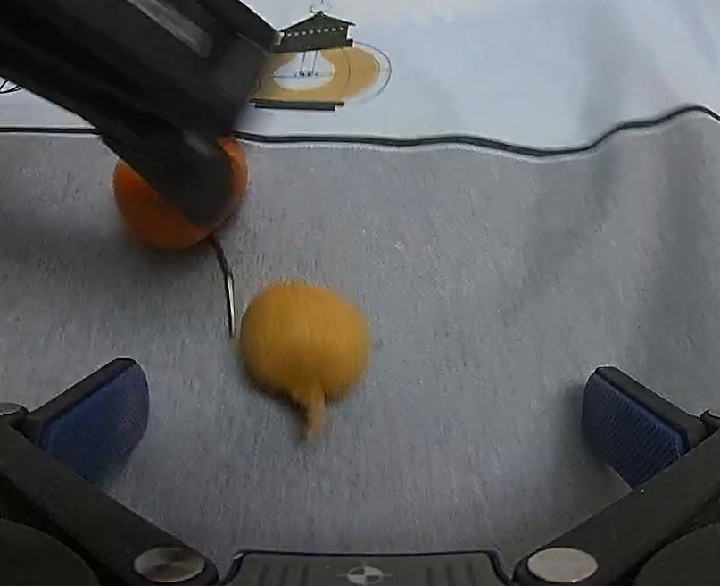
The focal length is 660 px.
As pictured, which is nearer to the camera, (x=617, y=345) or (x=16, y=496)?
(x=16, y=496)

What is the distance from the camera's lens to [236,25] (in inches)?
3.82

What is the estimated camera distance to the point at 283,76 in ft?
0.836

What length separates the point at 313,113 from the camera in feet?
0.768

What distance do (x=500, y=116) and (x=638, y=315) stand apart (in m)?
0.101

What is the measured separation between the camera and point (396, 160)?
0.711 ft

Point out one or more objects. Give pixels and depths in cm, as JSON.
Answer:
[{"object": "smaller yellow-orange fruit", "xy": [305, 338], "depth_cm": 14.9}, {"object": "thin dark stem", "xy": [230, 299], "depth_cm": 17.3}]

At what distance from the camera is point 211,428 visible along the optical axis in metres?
0.148

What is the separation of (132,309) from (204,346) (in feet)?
0.082

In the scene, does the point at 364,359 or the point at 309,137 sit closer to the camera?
the point at 364,359

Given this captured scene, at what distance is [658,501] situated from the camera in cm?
7.0

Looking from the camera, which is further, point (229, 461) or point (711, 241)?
point (711, 241)

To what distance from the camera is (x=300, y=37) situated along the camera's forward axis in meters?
0.275

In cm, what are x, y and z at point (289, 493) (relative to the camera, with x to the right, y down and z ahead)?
(-1.5, 4.3, 13.7)

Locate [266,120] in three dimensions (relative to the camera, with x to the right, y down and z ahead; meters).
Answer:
(-0.034, -0.061, 0.232)

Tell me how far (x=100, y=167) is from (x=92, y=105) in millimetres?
117

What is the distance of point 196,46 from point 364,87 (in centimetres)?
15.9

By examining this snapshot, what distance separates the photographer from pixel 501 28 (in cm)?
27.2
